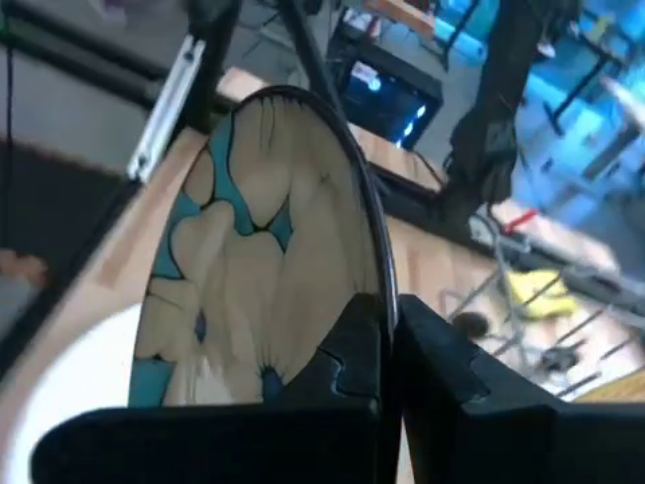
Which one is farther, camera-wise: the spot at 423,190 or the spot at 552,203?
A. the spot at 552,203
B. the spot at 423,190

A

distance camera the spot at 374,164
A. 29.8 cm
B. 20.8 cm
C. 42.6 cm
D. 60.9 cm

D

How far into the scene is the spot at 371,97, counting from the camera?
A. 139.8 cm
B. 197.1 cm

B

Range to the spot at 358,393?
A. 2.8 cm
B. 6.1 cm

B

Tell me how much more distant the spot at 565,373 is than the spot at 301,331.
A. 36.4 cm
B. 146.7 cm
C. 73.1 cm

A

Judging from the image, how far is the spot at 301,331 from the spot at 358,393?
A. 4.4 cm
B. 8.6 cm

B

